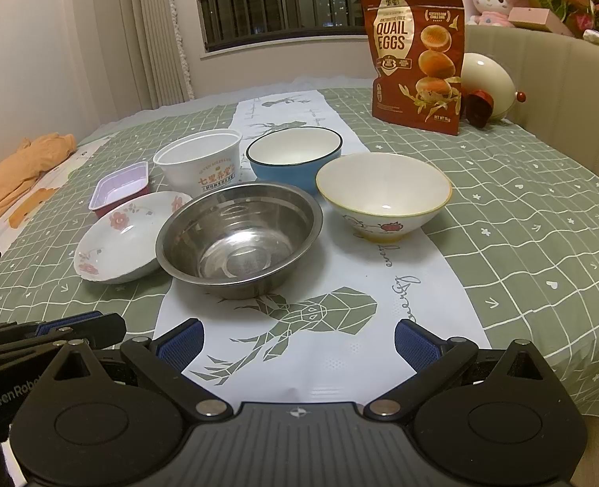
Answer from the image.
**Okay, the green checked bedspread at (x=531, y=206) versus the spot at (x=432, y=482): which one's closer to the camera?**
The spot at (x=432, y=482).

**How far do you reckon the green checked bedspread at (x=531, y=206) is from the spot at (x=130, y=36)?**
268 cm.

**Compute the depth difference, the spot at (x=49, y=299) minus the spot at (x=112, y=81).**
-125 cm.

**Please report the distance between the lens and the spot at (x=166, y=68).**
187 cm.

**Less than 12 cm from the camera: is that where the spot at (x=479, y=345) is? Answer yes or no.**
No.

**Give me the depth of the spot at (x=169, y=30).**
169 cm.

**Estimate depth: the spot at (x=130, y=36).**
163 cm.

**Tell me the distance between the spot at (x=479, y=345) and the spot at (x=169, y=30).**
258 cm.

